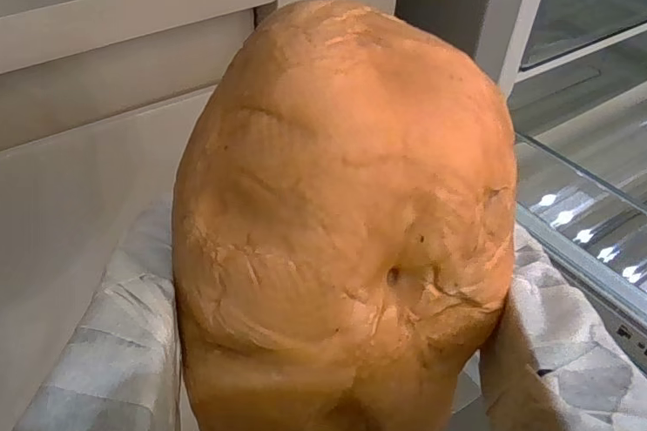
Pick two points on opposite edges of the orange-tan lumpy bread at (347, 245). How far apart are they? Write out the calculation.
True size: about 6.5 cm
Edges: (172, 245), (512, 245)
Size in the image = 512 - 172 = 340 px
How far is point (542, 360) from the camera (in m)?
0.097
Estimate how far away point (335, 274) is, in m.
0.099
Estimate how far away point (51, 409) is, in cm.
8.8
